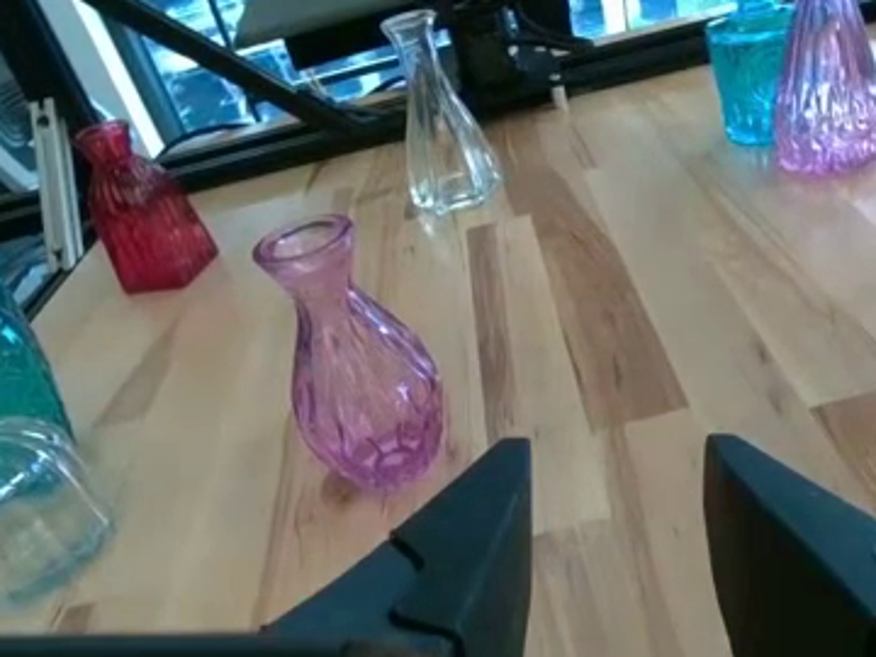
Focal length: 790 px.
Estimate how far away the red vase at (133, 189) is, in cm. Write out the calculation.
Actual size ≈ 11.6 cm
Opposite edges: (104, 123), (177, 285)
Size in pixels = √((177 - 104)² + (285 - 123)²) = 178 px
Distance = focal length × actual size / size in pixels = 790 × 11.6 / 178 = 51.5 cm
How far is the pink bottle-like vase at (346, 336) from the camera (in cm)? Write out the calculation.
Actual size ≈ 11.1 cm
Opposite edges: (308, 220), (396, 485)
Size in pixels = √((396 - 308)² + (485 - 220)²) = 279 px
Distance = focal length × actual size / size in pixels = 790 × 11.1 / 279 = 31.4 cm
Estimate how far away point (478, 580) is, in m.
0.066
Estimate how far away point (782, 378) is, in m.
0.340
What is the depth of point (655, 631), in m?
0.253
